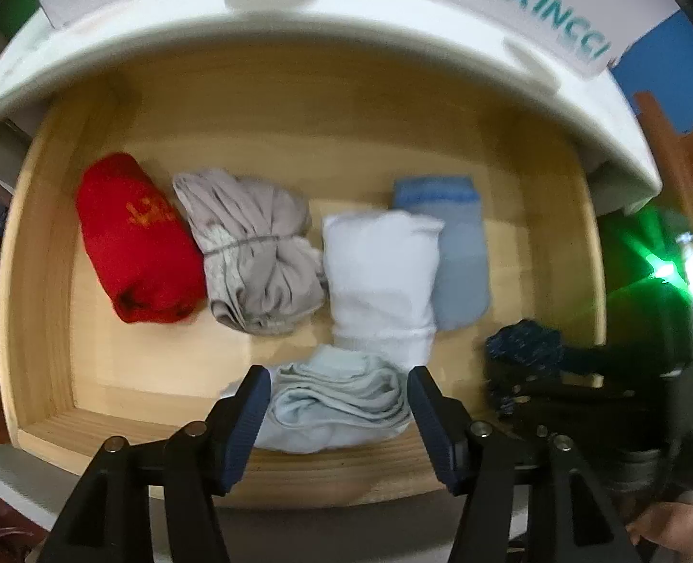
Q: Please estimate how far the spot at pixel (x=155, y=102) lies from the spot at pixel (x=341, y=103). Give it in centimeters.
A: 16.7 centimeters
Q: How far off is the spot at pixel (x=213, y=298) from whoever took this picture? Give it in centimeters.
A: 13.4 centimeters.
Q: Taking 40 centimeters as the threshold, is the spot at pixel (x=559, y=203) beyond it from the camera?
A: no
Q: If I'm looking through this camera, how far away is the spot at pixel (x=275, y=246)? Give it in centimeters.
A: Roughly 15.0 centimeters from the viewpoint.
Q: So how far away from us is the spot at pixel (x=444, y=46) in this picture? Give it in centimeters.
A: It's roughly 7.2 centimeters from the lens.
